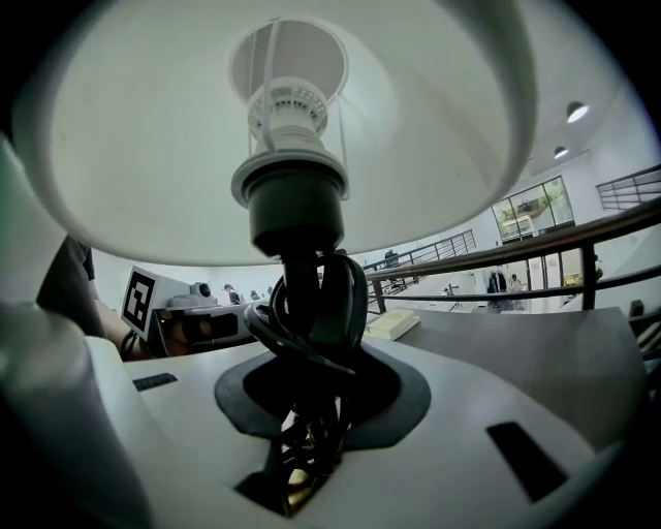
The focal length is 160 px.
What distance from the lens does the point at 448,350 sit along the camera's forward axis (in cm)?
44.9

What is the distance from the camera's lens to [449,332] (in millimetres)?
557

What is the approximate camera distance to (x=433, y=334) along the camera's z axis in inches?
23.52

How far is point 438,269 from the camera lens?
31.84 inches

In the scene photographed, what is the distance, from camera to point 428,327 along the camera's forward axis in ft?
2.205

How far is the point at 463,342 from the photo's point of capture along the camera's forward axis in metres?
0.452

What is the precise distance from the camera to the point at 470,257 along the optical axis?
2.049ft

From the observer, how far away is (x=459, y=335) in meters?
0.506
